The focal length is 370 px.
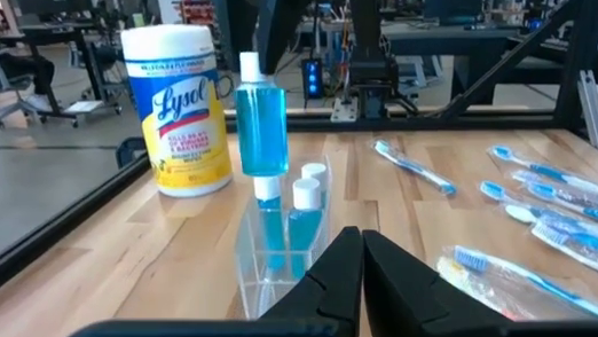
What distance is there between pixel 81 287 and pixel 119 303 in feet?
0.174

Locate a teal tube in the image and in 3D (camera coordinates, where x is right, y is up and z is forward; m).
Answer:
(261, 115), at (-0.025, 0.037, 0.262)

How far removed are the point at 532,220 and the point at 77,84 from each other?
4.948 meters

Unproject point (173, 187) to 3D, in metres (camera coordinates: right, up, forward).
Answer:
(-0.166, -0.026, 0.509)

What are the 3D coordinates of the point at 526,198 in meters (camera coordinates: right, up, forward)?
(0.281, -0.037, 0.435)

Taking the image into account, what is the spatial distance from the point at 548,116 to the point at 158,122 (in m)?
0.671

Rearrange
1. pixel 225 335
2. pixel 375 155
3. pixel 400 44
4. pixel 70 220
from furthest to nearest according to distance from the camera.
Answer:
pixel 400 44 > pixel 375 155 > pixel 70 220 > pixel 225 335

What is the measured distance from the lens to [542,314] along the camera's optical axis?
0.900 ft

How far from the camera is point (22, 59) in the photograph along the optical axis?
11.790 feet

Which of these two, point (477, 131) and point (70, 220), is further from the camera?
point (477, 131)

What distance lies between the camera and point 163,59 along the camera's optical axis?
1.469ft

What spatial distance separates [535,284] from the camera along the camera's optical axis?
0.303 metres

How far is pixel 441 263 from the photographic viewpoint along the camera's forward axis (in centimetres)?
33.9

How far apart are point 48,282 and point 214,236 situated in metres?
0.161

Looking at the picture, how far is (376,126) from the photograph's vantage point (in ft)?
2.295

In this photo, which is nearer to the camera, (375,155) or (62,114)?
(375,155)

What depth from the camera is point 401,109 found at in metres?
0.743

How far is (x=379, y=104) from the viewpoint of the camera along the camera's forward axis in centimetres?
71.4

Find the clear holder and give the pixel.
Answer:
(277, 255)
